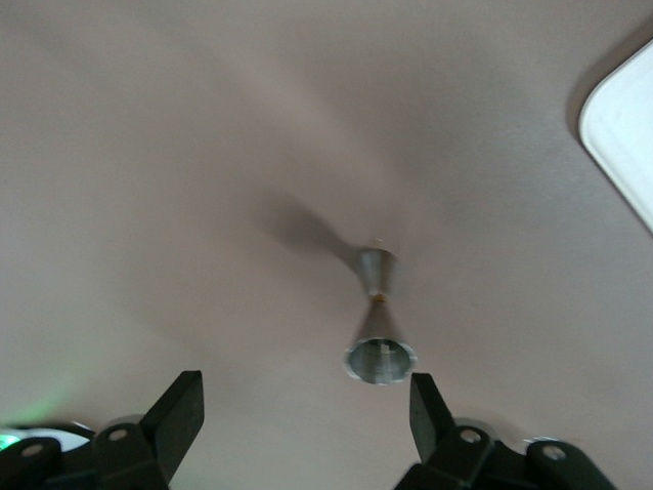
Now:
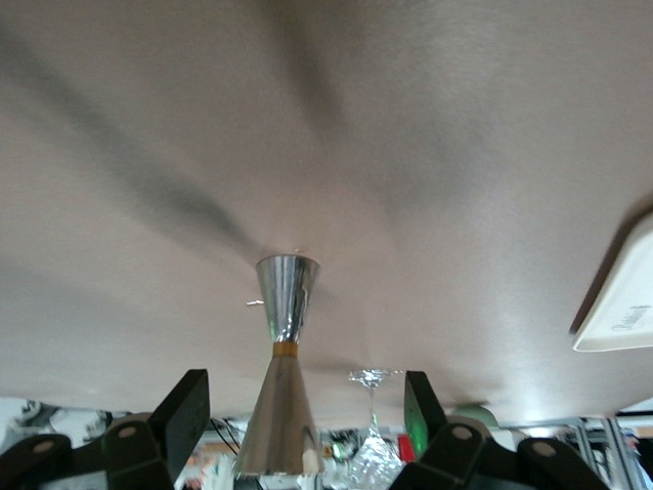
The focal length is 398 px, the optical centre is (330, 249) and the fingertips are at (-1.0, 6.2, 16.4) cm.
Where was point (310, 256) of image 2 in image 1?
[390, 251]
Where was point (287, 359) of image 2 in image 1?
[379, 303]
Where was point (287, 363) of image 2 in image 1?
[379, 305]
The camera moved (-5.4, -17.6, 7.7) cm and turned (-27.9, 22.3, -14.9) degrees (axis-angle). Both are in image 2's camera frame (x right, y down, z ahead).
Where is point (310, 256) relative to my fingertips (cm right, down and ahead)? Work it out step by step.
In image 1: (390, 251)
Lens distortion: small
Corrected for the turn = (390, 251) rotated by (27.9, -22.3, 14.9) degrees = (255, 35)
Disparity in y = 35 - 256 = -221 px
Pixels from centre = 35 - 249 = -214 px
Depth = (focal length * move down - pixels from centre * move ahead) / disparity = (398 * (-17.6) - (-214) * 7.7) / (-221) = (-7004.8 - (-1647.8)) / (-221) = -5357 / (-221) = 24.2 cm
Right of the camera = (x - centre x) * depth / focal length = (310 - 330) * 24.2 / 398 = -1.2 cm
Down from the camera = (y - centre y) * depth / focal length = (256 - 249) * 24.2 / 398 = 0.4 cm
From the fingertips = (right, down, depth) - fingertips = (-1.2, 0.4, 24.2) - (-1.0, 6.2, 16.4) = (-0.2, -5.8, 7.8) cm
Would the fingertips close on that exact spot? no
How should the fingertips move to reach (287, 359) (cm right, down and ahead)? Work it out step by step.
In image 1: (379, 303)
Lens distortion: small
Corrected for the turn = (379, 303) rotated by (27.9, -22.3, 14.9) degrees = (229, 91)
Disparity in y = 91 - 359 = -268 px
Pixels from centre = 91 - 249 = -158 px
Depth = (focal length * move down - pixels from centre * move ahead) / disparity = (398 * (-17.6) - (-158) * 7.7) / (-268) = (-7004.8 - (-1216.6)) / (-268) = -5788.2 / (-268) = 21.6 cm
Right of the camera = (x - centre x) * depth / focal length = (287 - 330) * 21.6 / 398 = -2.3 cm
Down from the camera = (y - centre y) * depth / focal length = (359 - 249) * 21.6 / 398 = 6.0 cm
From the fingertips = (right, down, depth) - fingertips = (-2.3, 6.0, 21.6) - (-1.0, 6.2, 16.4) = (-1.3, -0.2, 5.2) cm
Would the fingertips close on that exact spot? no
